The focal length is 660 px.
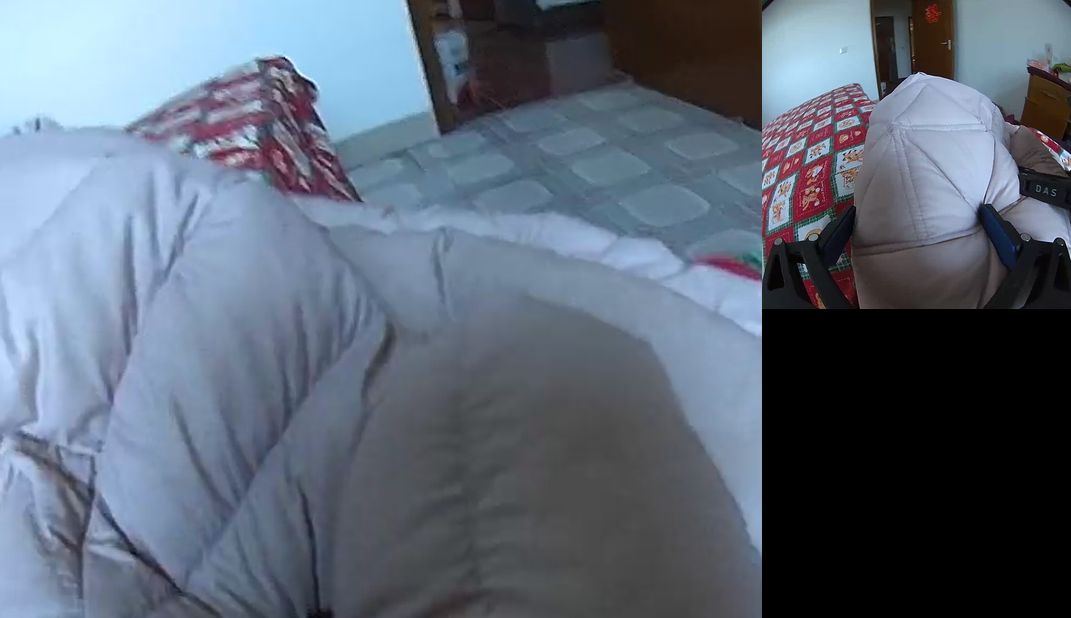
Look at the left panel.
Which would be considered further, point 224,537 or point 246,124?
point 246,124

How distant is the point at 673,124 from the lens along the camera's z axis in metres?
1.885

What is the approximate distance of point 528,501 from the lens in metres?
0.076

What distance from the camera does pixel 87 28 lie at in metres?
1.900

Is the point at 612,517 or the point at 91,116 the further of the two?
the point at 91,116

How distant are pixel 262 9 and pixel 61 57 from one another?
0.688 metres

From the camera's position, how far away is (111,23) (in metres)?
1.914

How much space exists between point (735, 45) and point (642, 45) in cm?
60.6

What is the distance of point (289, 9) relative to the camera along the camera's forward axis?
2.028 m

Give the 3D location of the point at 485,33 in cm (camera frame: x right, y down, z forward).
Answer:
(47.6, -155.1, 342.0)

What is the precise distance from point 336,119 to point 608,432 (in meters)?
2.271

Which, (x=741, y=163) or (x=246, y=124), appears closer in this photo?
(x=246, y=124)

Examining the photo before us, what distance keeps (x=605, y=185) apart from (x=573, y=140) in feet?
1.292

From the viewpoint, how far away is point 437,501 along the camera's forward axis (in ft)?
0.267

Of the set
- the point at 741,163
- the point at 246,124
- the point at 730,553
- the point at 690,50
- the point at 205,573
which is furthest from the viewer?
the point at 690,50

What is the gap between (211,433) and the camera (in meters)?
0.103

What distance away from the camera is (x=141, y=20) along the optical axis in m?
1.935

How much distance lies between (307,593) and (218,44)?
2230 millimetres

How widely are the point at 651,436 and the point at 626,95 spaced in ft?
8.104

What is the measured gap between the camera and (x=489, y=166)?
1952 millimetres

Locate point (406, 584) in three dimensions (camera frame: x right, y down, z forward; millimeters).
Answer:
(2, 34, 76)

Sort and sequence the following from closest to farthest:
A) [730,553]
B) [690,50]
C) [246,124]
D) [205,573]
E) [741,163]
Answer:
[730,553], [205,573], [246,124], [741,163], [690,50]

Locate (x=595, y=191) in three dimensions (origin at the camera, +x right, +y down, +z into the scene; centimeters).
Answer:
(52.9, -31.7, 162.2)
